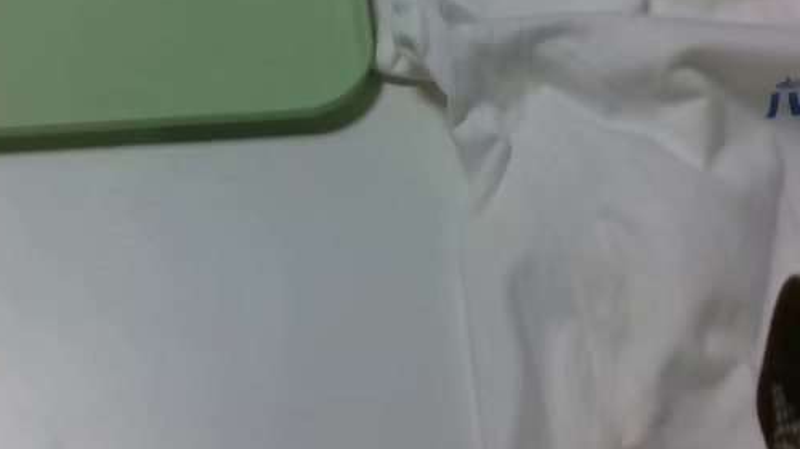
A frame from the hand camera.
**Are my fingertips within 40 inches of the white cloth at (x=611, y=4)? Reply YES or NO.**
YES

